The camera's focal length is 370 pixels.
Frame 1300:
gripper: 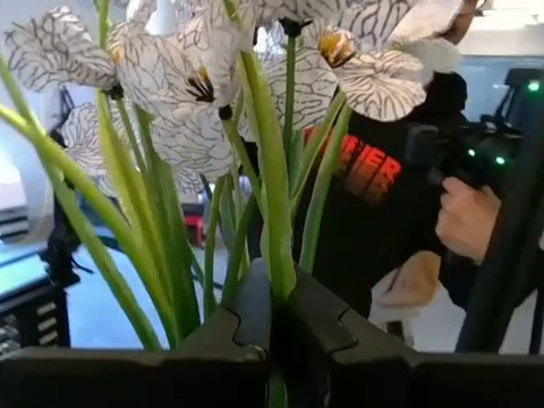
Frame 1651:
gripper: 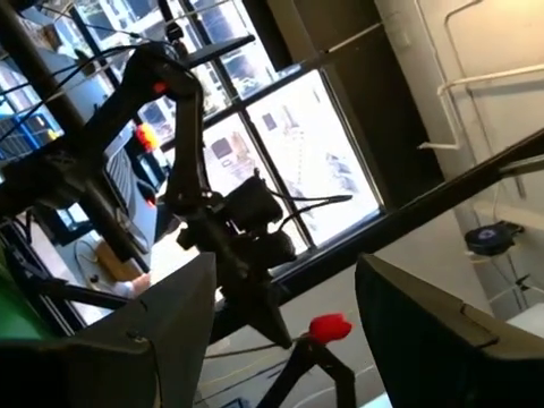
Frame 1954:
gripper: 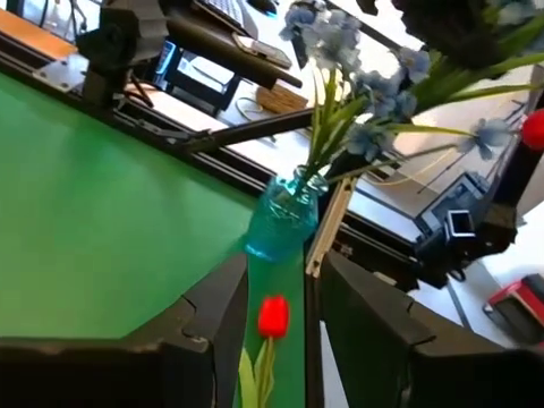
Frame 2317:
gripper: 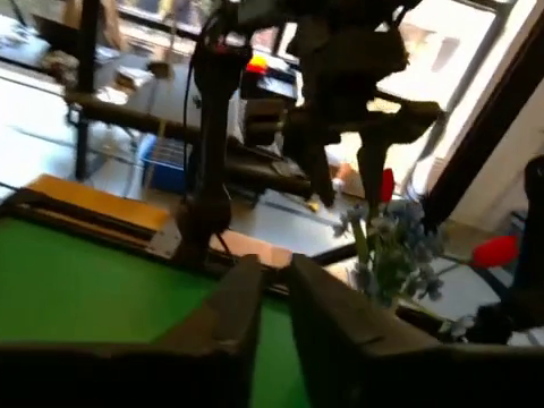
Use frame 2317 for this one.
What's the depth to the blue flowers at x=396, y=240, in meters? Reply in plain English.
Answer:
By my estimate, the blue flowers at x=396, y=240 are 0.476m from the camera.
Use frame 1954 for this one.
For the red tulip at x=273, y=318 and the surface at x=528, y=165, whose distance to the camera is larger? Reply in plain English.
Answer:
Given the red tulip at x=273, y=318 and the surface at x=528, y=165, the farther one from the lens is the surface at x=528, y=165.
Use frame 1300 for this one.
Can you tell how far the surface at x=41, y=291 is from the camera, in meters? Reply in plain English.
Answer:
The scene depth at the surface at x=41, y=291 is 0.883m.
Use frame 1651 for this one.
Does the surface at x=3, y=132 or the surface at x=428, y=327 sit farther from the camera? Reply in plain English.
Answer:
Of the two, the surface at x=3, y=132 and the surface at x=428, y=327, the farther is the surface at x=3, y=132.
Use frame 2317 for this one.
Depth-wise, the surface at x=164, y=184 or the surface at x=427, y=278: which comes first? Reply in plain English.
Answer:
For the surface at x=164, y=184 versus the surface at x=427, y=278, closer to the camera is the surface at x=427, y=278.
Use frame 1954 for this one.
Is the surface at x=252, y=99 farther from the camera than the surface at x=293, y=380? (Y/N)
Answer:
Y
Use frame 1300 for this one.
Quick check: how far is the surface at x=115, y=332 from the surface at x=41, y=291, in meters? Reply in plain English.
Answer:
The surface at x=115, y=332 and the surface at x=41, y=291 sit about 1.488m from each other.
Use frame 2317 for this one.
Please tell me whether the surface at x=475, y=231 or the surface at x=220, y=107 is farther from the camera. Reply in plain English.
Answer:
Of the surface at x=475, y=231 and the surface at x=220, y=107, the one farther from the camera is the surface at x=475, y=231.
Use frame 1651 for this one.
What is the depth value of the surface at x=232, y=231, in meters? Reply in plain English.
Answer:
Relative to the camera, the surface at x=232, y=231 sits at a depth of 0.519m.
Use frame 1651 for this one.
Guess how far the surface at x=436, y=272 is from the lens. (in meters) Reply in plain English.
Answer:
The surface at x=436, y=272 appears at a camera distance of 3.624m.
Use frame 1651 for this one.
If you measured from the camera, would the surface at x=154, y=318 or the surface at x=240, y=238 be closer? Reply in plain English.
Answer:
The nearer to the camera, of the surface at x=154, y=318 and the surface at x=240, y=238, is the surface at x=154, y=318.
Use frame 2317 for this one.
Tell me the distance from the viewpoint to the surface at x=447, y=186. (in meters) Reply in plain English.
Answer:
From where the picture was taken, the surface at x=447, y=186 is about 0.590m away.
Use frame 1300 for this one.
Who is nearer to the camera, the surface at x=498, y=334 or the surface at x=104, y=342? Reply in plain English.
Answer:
Measured from the camera, the closer of the surface at x=498, y=334 and the surface at x=104, y=342 is the surface at x=498, y=334.
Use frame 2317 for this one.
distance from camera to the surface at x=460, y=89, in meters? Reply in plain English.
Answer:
From where the picture was taken, the surface at x=460, y=89 is about 3.379m away.
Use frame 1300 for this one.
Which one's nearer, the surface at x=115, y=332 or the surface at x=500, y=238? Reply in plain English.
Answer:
Of the two, the surface at x=115, y=332 and the surface at x=500, y=238, the one nearest the camera is the surface at x=500, y=238.
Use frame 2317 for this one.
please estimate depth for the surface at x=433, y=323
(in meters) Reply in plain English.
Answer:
By my estimate, the surface at x=433, y=323 is 0.768m from the camera.
